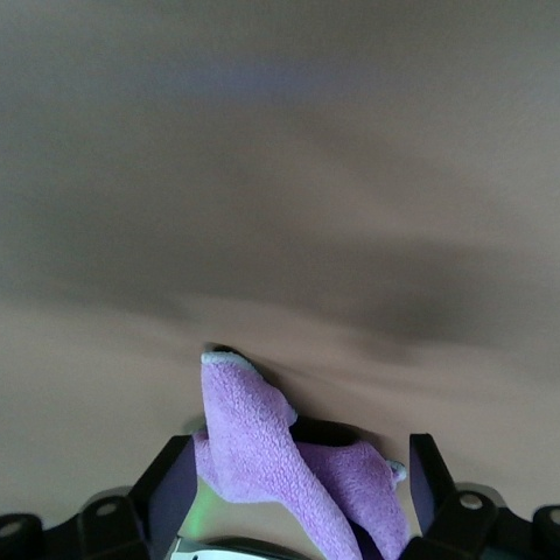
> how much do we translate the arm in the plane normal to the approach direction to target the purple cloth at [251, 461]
Left 2.6cm, down 2.8cm
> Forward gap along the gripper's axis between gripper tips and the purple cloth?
4.0cm
